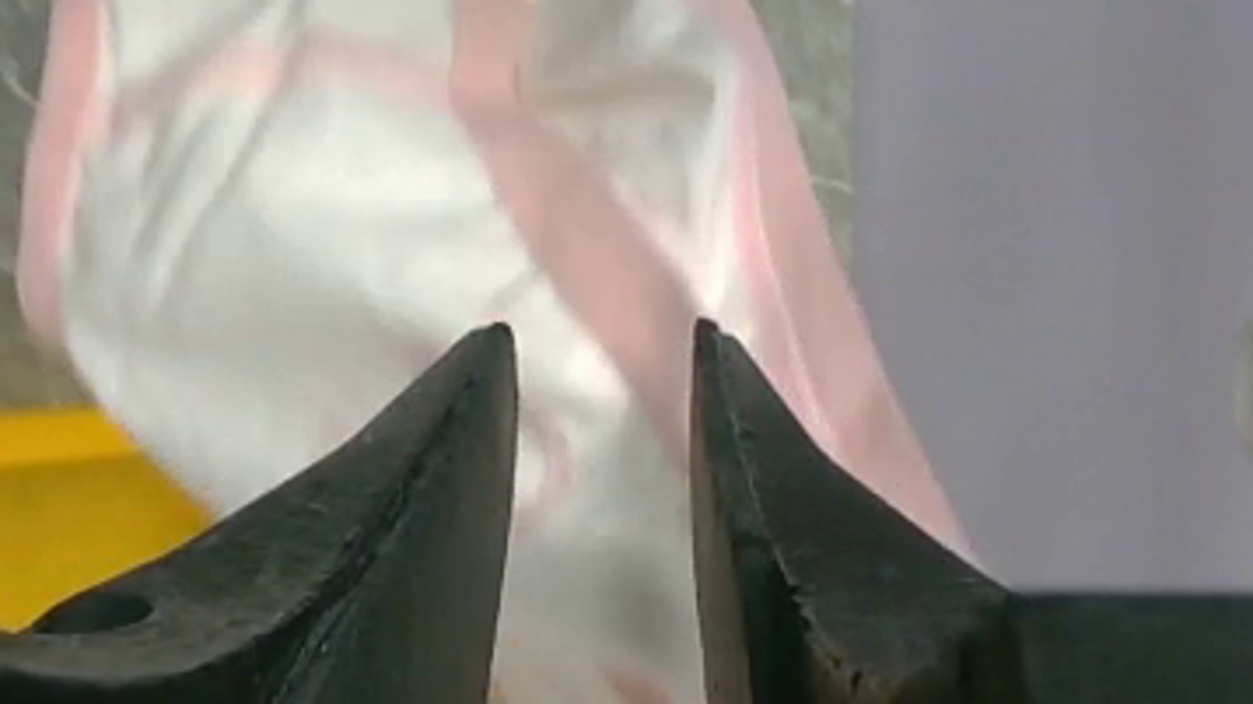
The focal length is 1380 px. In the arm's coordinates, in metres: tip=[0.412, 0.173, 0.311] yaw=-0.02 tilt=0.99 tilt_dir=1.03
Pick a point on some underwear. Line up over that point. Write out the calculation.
Underwear: pixel (376, 131)
Going straight down, the gripper lands at: (353, 297)
Offset right in the image ≈ 0.008 m
Offset up in the image ≈ 0.024 m
Image right, in the arm's axes = (cos(yaw), sin(yaw)) = (cos(-0.02), sin(-0.02)) = (1.000, -0.020)
Image up, in the arm's axes = (-sin(yaw), cos(yaw)) = (0.020, 1.000)
Move = offset right × image right + offset up × image up = 0.008 × (1.000, -0.020) + 0.024 × (0.020, 1.000) = (0.008, 0.024) m
Target = tip + move = (0.412, 0.173) + (0.008, 0.024) = (0.420, 0.197) m
Length of the move = √(0.008² + 0.024²) = 0.025 m
Lined up before moving (within 0.02 m)? 0.025 ≥ 0.02, so no
